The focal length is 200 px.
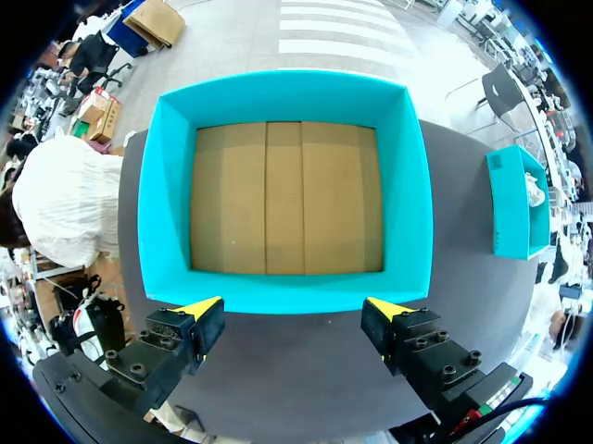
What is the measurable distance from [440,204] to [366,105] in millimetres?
263

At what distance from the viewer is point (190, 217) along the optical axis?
1.091 ft

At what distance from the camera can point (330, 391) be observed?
341 mm

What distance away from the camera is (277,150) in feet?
1.086

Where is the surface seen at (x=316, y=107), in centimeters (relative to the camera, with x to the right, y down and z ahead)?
(3.7, -20.0, 28.6)

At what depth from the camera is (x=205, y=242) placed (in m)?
0.333

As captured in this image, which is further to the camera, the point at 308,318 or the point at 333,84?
the point at 308,318

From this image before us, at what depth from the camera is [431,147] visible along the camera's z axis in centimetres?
34.0

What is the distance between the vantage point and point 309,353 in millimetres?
340

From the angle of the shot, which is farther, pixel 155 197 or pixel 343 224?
pixel 343 224

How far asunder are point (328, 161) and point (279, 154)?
8.8 cm

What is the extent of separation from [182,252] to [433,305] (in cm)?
53.7

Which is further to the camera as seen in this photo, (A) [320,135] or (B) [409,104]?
(A) [320,135]

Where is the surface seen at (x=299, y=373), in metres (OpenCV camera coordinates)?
(0.011, 0.320, 0.340)

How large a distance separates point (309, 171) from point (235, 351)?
0.387 meters

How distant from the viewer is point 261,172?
331 millimetres

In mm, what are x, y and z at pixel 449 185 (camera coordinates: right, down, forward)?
(358, -95, 341)

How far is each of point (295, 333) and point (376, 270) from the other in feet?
0.643

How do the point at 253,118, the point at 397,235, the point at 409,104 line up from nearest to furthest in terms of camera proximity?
the point at 409,104, the point at 397,235, the point at 253,118

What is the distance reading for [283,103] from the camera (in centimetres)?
27.3

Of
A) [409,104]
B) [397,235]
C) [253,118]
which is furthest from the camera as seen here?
[253,118]

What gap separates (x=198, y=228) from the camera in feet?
1.091

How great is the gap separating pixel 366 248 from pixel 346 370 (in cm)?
28.3
